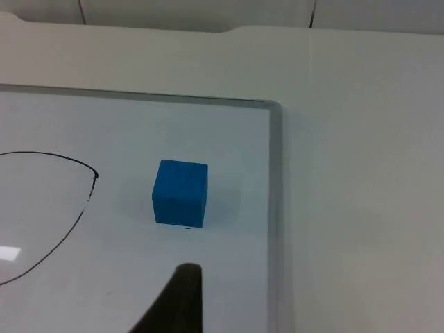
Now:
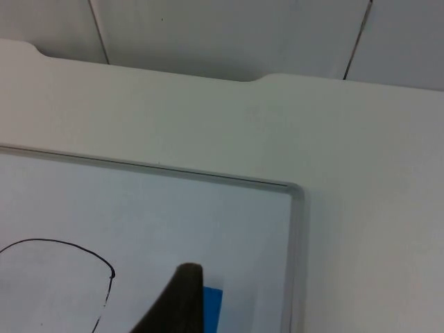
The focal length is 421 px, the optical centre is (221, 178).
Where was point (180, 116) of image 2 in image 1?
[159, 58]
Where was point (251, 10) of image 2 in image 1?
out of view
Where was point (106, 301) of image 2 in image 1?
[90, 197]
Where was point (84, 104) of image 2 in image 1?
[65, 51]
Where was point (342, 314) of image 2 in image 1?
[327, 197]
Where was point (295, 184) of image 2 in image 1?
[273, 101]
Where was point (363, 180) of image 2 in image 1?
[336, 97]
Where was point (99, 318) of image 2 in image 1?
[83, 210]
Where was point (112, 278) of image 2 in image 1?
[95, 178]
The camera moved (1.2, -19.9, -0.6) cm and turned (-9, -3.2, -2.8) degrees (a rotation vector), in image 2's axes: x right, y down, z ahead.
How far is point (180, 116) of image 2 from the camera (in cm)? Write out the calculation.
Match in image 1: (159, 58)
Lens distortion: small
Without the rotation = (159, 58) rotated by (9, 3.2, 2.8) degrees = (188, -19)
Parallax in y = -19 - 116 = -135 px
Pixels from centre = -19 - 178 = -197 px
Depth = (focal length · move down - pixels from centre · move ahead) / parallax = (421 · (-19.9) - (-197) · (-0.6)) / (-135) = (-8377.9 - 118.2) / (-135) = -8496.1 / (-135) = 62.9 cm
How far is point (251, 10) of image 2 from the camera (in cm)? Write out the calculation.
Match in image 1: out of view, so can't triangulate
Depth by eye ≈ 58.7 cm
